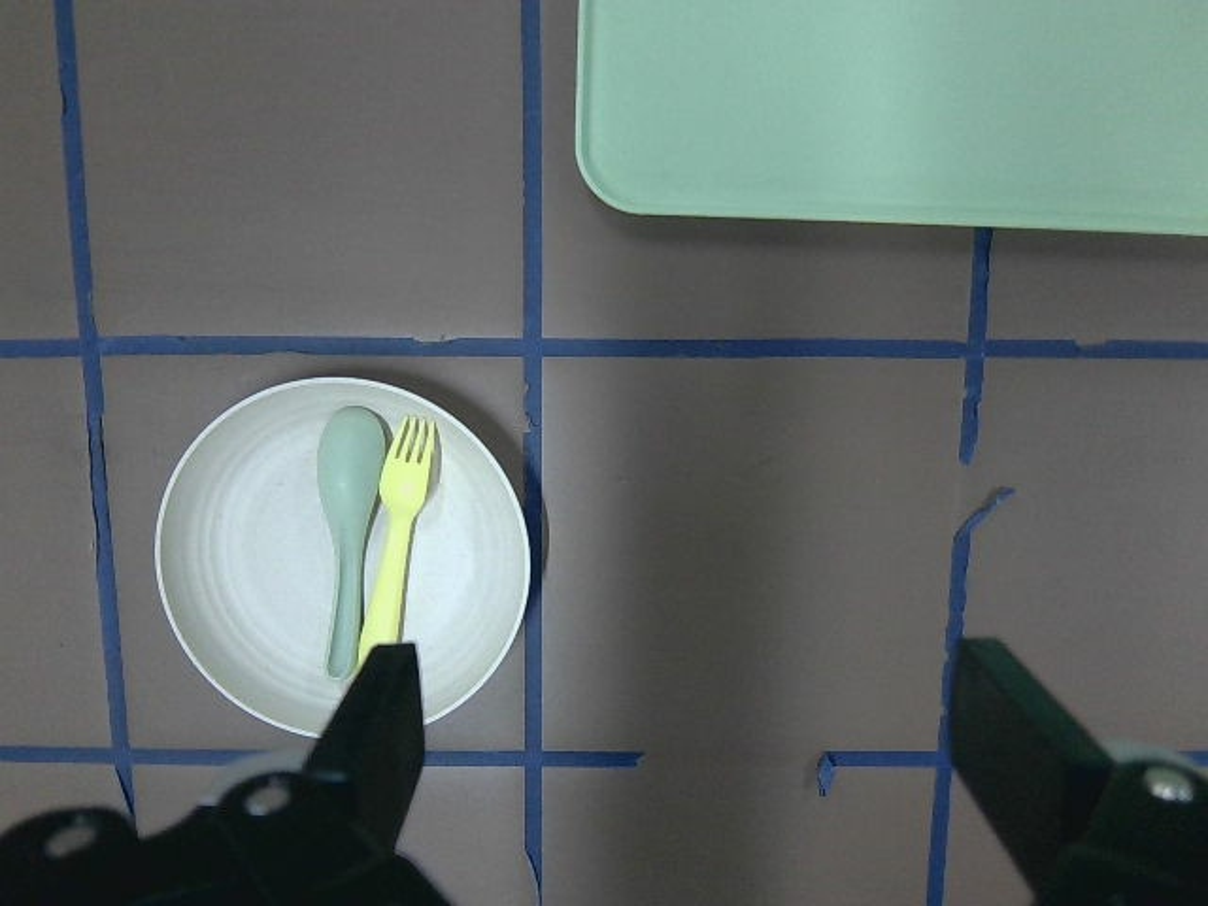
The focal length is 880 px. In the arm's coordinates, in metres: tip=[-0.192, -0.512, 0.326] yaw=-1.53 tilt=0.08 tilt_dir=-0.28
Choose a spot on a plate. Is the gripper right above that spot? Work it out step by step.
Plate: pixel (246, 550)
Where the gripper would land: (639, 445)
Gap right in the picture: about -0.218 m
Gap up in the picture: about -0.054 m
Picture right, in the arm's axes = (cos(yaw), sin(yaw)) = (cos(-1.53), sin(-1.53)) = (0.041, -0.999)
Picture up, in the arm's axes = (-sin(yaw), cos(yaw)) = (0.999, 0.041)
Move = gap right * picture right + gap up * picture up = -0.218 * (0.041, -0.999) + (-0.054) * (0.999, 0.041) = (-0.063, 0.216) m
Goal = tip + move = (-0.192, -0.512) + (-0.063, 0.216) = (-0.255, -0.296) m
Length of the move = sqrt((-0.063)^2 + 0.216^2) = 0.225 m
Lined up (within 0.02 m)? 0.225 >= 0.02, so no
